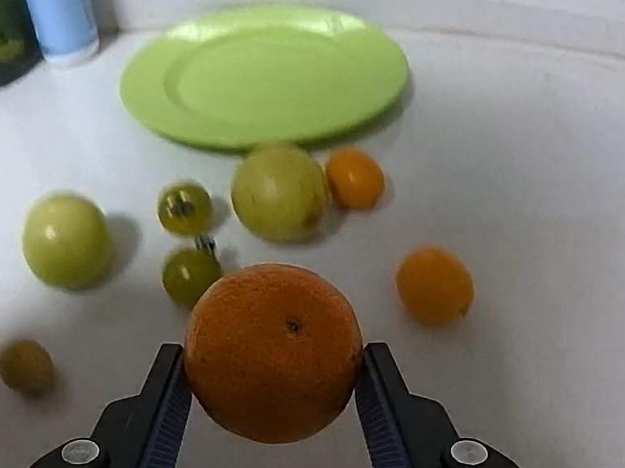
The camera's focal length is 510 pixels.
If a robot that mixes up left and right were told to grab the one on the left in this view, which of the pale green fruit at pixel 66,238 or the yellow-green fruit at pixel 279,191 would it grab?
the yellow-green fruit
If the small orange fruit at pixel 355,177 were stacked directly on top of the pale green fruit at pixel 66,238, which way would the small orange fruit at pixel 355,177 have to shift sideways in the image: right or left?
left
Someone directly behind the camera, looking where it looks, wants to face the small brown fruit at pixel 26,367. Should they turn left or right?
left
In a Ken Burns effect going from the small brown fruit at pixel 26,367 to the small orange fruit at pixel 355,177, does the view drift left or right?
right
